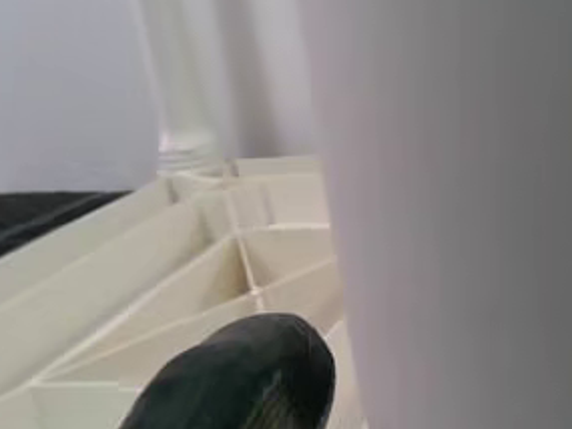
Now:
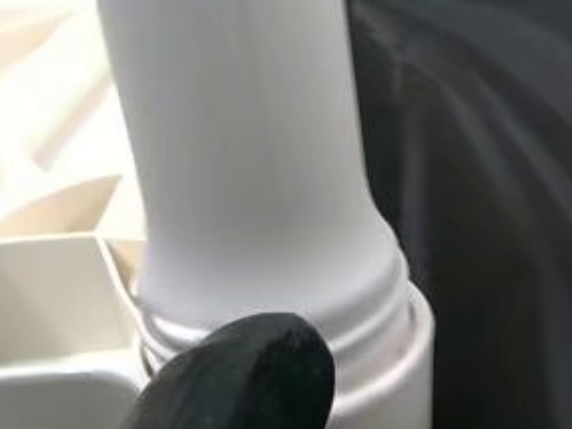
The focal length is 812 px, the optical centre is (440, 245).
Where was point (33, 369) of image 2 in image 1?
out of view
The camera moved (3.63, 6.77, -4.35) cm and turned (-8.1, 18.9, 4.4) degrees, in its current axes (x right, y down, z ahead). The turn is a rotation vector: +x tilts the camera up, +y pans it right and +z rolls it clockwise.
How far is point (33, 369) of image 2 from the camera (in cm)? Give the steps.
Match in image 1: out of view, so can't triangulate
Depth by eye: about 15.1 cm
